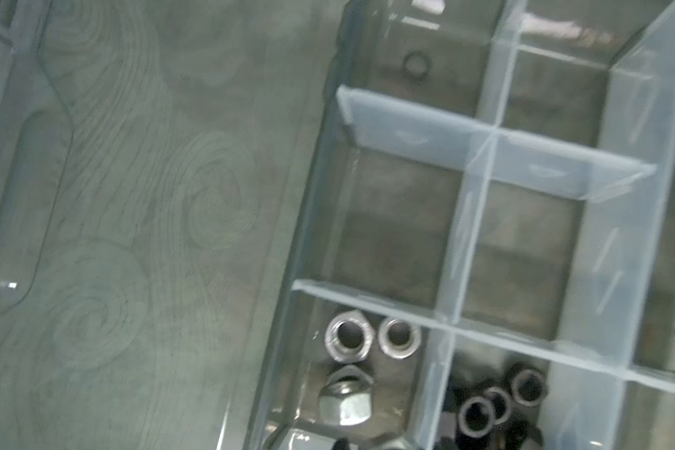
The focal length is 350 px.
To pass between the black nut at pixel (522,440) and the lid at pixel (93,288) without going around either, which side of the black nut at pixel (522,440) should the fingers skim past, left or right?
left
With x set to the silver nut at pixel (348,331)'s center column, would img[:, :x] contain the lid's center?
yes
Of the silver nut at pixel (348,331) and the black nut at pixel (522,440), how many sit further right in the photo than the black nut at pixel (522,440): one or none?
none
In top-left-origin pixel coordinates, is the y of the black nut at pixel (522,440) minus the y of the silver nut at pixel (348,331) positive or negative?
positive
